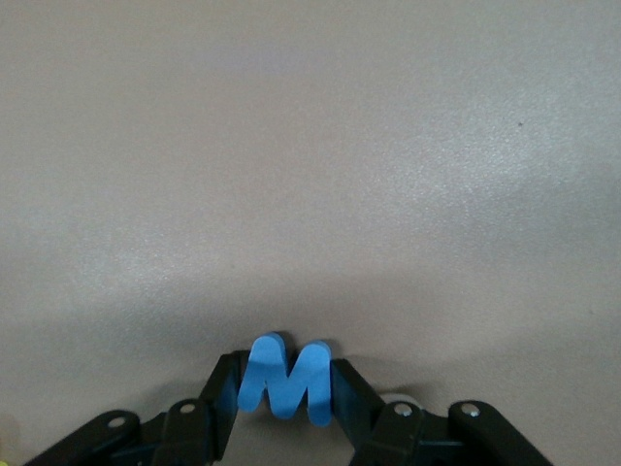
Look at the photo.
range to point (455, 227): 6 inches
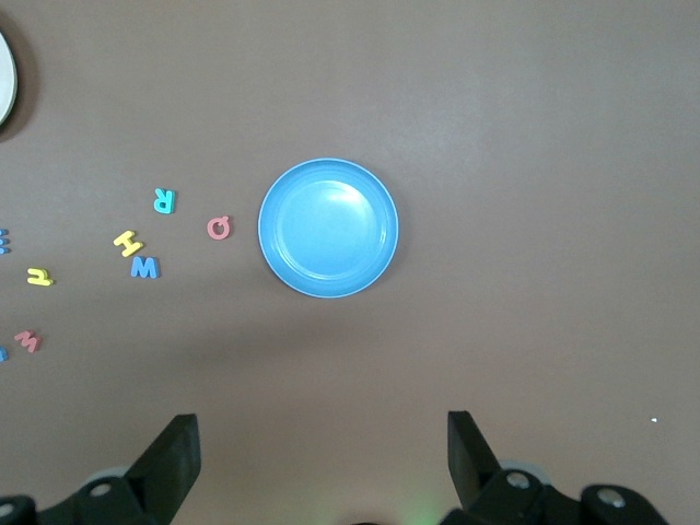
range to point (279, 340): 26 inches
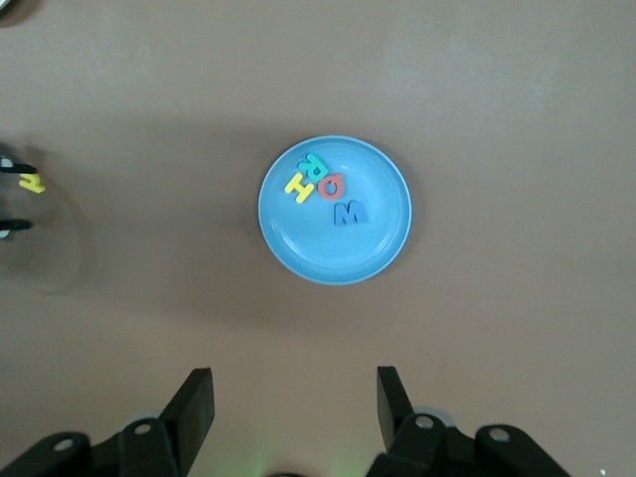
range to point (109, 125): 21 inches
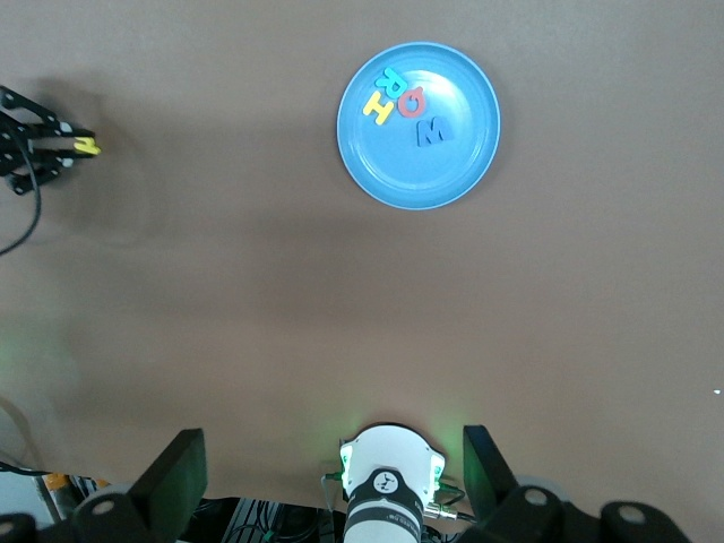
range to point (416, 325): 26 inches
